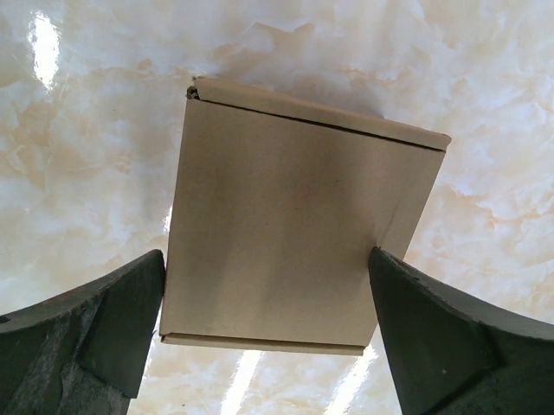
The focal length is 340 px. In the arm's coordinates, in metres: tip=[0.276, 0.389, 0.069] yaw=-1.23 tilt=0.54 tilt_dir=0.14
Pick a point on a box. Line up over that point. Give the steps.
Box: at (293, 185)
Where the gripper would land: (268, 256)
Error right in the image: about 0.009 m
Error up in the image: about 0.034 m
Image right, in the arm's axes = (cos(yaw), sin(yaw)) = (cos(-1.23), sin(-1.23)) = (0.334, -0.942)
Image up, in the arm's axes = (-sin(yaw), cos(yaw)) = (0.942, 0.334)
Move = error right * image right + error up * image up = 0.009 * (0.334, -0.942) + 0.034 * (0.942, 0.334) = (0.035, 0.003) m
Target = tip + move = (0.276, 0.389) + (0.035, 0.003) = (0.311, 0.392) m
Length of the move = sqrt(0.035^2 + 0.003^2) = 0.035 m
Lined up to begin with (within 0.02 m)? 0.035 >= 0.02, so no
